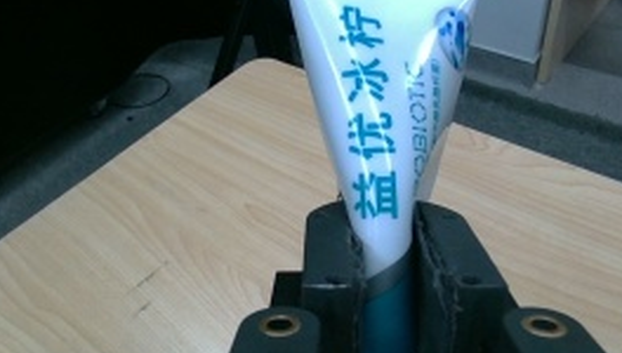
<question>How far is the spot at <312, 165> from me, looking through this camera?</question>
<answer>47 cm, roughly.</answer>
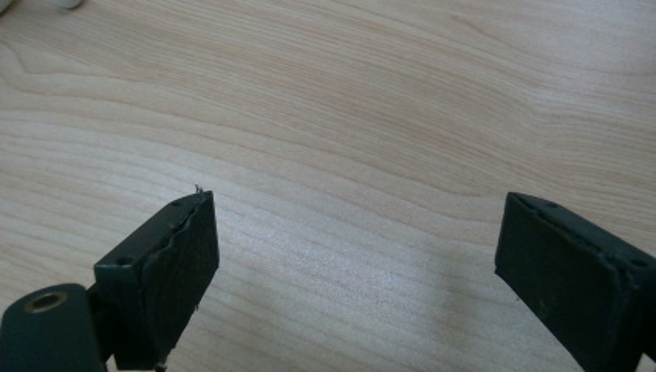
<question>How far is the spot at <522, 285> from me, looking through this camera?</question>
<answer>8 cm, roughly.</answer>
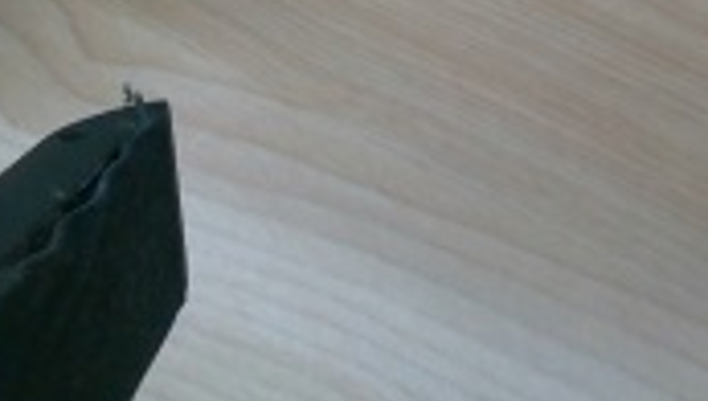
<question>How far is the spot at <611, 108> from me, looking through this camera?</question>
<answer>22 cm, roughly.</answer>
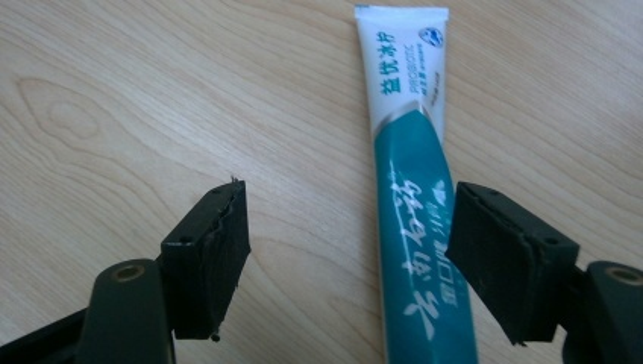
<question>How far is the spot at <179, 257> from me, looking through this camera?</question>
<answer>6 cm, roughly.</answer>
